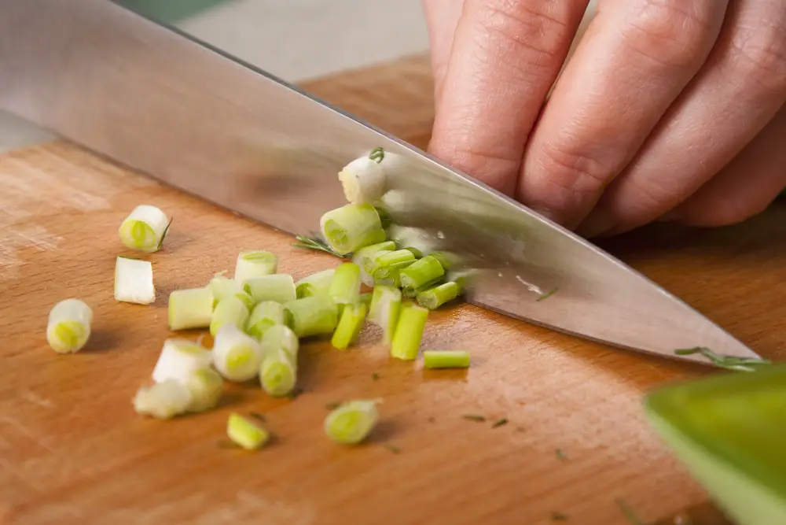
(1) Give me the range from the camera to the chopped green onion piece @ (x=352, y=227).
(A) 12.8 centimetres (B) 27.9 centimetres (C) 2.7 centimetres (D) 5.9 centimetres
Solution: B
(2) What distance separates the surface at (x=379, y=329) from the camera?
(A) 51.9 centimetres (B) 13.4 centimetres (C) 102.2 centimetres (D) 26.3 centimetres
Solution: D
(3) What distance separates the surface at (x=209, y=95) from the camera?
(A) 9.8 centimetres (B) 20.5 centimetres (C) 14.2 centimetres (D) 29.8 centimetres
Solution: D
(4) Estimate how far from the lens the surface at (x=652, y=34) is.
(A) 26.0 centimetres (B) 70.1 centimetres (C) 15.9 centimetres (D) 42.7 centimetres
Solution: A
